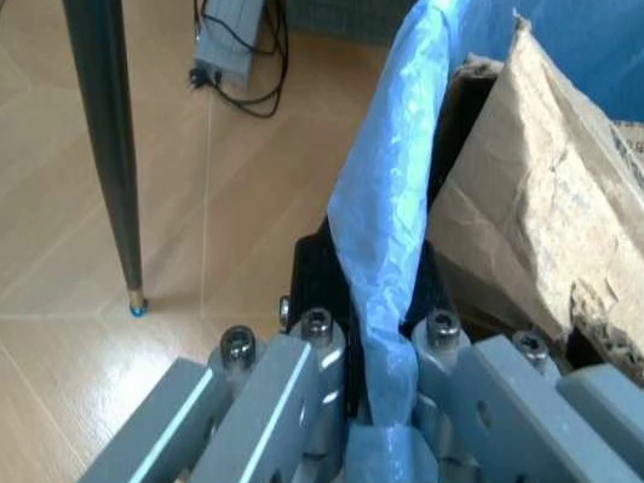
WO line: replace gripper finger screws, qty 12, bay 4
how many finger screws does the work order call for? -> The work order calls for 12 finger screws.
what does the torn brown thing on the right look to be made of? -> It looks like it's made of cardboard.
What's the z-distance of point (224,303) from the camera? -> 0.834 m
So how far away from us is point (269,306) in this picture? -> 0.852 m
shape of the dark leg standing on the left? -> long, round, tapering toward the bottom
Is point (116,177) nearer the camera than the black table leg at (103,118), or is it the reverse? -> the black table leg at (103,118)
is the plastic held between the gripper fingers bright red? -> no, it's blue
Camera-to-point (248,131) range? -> 0.956 m
